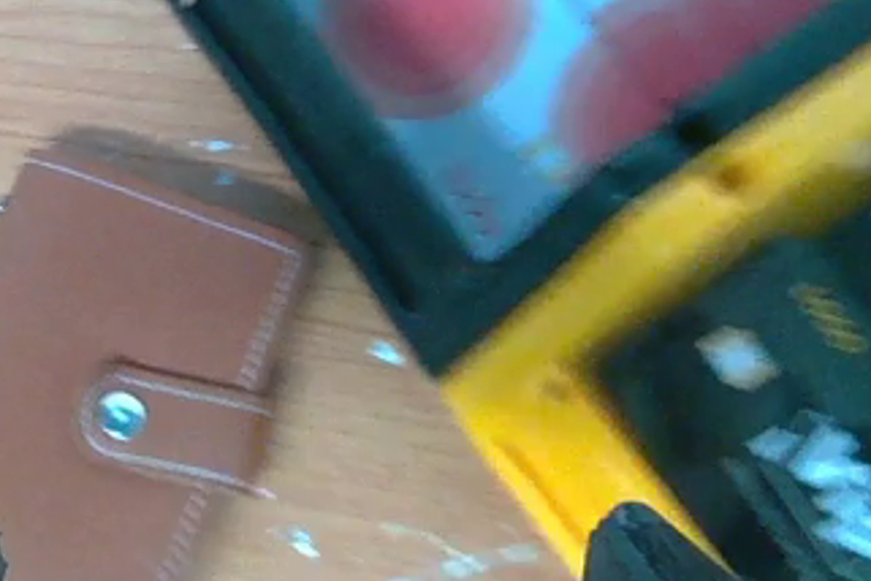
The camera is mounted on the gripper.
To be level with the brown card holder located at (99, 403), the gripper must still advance 11.8 cm.
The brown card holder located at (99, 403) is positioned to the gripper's left.
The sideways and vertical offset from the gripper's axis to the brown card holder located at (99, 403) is 4.5 cm to the left and 8.2 cm down.
